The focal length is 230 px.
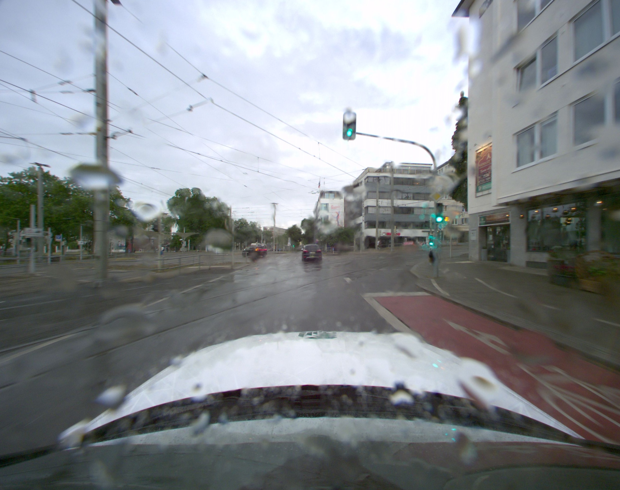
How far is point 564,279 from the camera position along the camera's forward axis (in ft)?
24.3

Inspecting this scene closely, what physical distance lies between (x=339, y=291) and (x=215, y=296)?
3848mm

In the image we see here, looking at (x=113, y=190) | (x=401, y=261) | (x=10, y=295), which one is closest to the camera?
(x=10, y=295)

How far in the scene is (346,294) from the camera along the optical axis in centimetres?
699

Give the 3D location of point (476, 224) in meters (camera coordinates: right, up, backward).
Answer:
(10.56, 1.23, -15.10)

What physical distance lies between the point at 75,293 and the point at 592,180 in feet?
58.6

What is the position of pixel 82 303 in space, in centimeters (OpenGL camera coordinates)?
(-636, -162, -635)

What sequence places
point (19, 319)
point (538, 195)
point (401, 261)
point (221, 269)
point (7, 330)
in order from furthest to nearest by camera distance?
point (401, 261) → point (221, 269) → point (538, 195) → point (19, 319) → point (7, 330)

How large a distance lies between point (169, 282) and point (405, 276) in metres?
10.3

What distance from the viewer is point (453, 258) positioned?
17.8 meters

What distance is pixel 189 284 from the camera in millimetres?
9295

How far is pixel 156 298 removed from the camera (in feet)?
21.7

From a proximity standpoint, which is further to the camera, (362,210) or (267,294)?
(362,210)

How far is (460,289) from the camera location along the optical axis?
726 centimetres

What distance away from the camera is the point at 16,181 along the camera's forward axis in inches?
1530

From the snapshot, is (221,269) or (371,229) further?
(371,229)

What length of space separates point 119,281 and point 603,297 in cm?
1691

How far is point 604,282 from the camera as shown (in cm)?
624

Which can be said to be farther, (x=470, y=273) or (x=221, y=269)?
(x=221, y=269)

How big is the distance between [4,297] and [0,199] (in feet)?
168

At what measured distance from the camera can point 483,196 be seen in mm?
14427

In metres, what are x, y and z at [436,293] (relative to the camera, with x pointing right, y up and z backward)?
(3.60, -1.44, -6.84)

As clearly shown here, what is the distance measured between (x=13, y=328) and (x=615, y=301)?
13.2 metres
